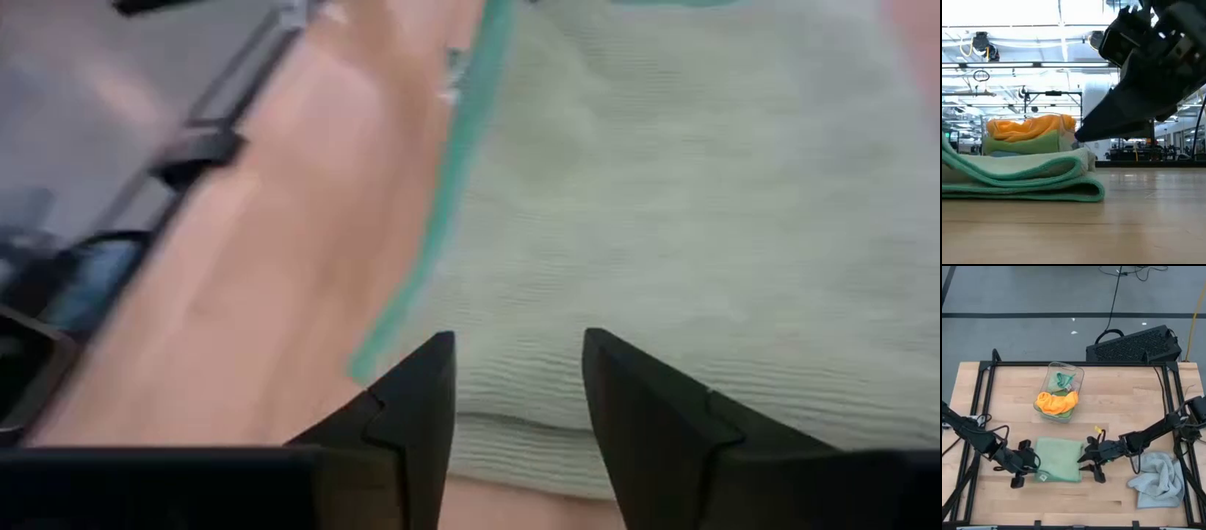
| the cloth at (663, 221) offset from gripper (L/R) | right 0.064 meters |
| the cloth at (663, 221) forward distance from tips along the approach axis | 0.086 meters |
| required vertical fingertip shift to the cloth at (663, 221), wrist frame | up 0.007 meters |
